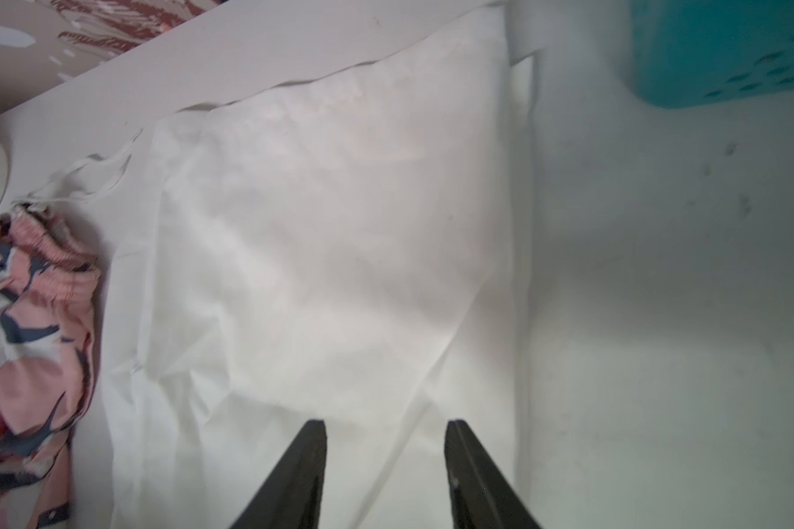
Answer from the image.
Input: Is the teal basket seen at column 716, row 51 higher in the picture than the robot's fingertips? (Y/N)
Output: Y.
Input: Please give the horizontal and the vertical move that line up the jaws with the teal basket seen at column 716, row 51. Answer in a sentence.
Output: Relative to where the gripper currently aims, the teal basket lies 12.3 centimeters to the right and 10.5 centimeters up.
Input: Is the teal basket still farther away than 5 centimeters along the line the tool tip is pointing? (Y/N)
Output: Y
